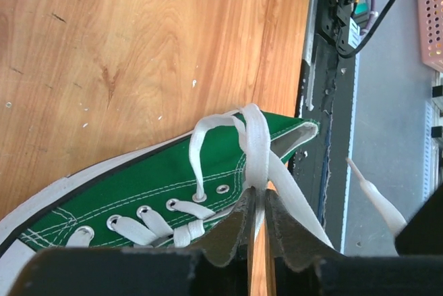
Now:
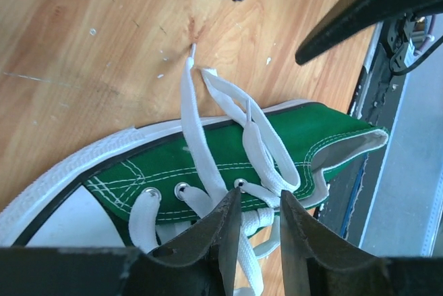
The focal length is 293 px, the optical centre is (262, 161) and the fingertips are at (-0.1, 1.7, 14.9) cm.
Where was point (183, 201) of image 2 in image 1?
[115, 231]
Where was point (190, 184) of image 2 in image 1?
[122, 215]
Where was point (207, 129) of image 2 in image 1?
[135, 162]
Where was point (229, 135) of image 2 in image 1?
[157, 162]
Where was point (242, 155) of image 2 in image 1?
[172, 177]
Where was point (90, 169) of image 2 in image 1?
[24, 223]
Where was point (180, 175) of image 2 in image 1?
[111, 209]
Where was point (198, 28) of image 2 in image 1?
[113, 74]
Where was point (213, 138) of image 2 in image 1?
[141, 168]
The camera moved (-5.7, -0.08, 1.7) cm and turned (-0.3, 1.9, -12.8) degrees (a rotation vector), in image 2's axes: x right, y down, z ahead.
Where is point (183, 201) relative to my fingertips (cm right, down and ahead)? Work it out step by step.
In image 1: (115, 231)
Lens distortion: small
Without the rotation = (115, 231) rotated by (0.3, -1.9, 12.8) degrees = (91, 195)
Parallax in x = 91 - 183 = -92 px
Pixels from centre = 91 - 262 = -171 px
Depth = (focal length × move right - pixels from centre × move ahead) / parallax = (293 × (-5.7) - (-171) × 1.7) / (-92) = (-1670.1 - (-290.7)) / (-92) = -1379.4 / (-92) = 15.0 cm
Right of the camera = (x - centre x) × depth / focal length = (183 - 262) × 15.0 / 293 = -4.0 cm
Down from the camera = (y - centre y) × depth / focal length = (201 - 161) × 15.0 / 293 = 2.0 cm
Offset = (right, down, depth) - fingertips = (-4.0, 2.0, 15.0) - (-0.1, 1.7, 14.9) = (-3.9, 0.3, 0.1) cm
Would closing now pinch that exact spot? maybe
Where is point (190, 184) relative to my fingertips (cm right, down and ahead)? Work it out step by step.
In image 1: (122, 215)
Lens distortion: small
Without the rotation = (122, 215) rotated by (0.3, -1.9, 12.8) degrees = (102, 180)
Parallax in x = 102 - 190 = -88 px
Pixels from centre = 102 - 262 = -160 px
Depth = (focal length × move right - pixels from centre × move ahead) / parallax = (293 × (-5.7) - (-160) × 1.7) / (-88) = (-1670.1 - (-272)) / (-88) = -1398.1 / (-88) = 15.9 cm
Right of the camera = (x - centre x) × depth / focal length = (190 - 262) × 15.9 / 293 = -3.9 cm
Down from the camera = (y - centre y) × depth / focal length = (184 - 161) × 15.9 / 293 = 1.2 cm
Offset = (right, down, depth) - fingertips = (-3.9, 1.2, 15.9) - (-0.1, 1.7, 14.9) = (-3.8, -0.5, 1.0) cm
Would closing now pinch that exact spot? maybe
